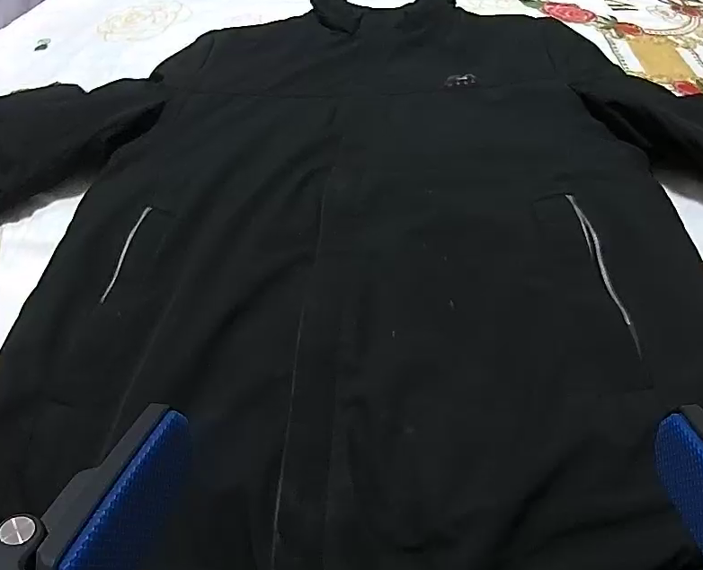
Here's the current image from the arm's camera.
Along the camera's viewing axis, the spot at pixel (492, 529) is 0.25 m out.
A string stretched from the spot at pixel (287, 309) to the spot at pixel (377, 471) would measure 0.12 m.
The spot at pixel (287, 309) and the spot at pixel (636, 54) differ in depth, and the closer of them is the spot at pixel (287, 309).
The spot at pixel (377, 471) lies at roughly 0.28 m from the camera.
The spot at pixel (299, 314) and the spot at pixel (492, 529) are 0.17 m apart.
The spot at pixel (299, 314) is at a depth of 0.35 m.
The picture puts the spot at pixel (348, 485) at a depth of 0.27 m.
